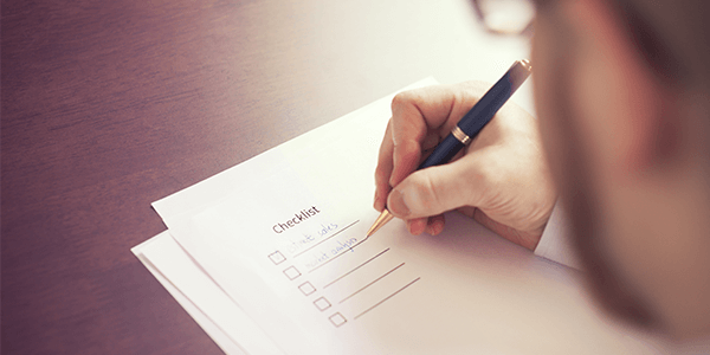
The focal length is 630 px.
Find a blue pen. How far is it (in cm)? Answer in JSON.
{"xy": [471, 123], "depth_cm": 33.9}
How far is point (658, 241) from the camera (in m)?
0.18
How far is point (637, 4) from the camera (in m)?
0.16
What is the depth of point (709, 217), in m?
0.18
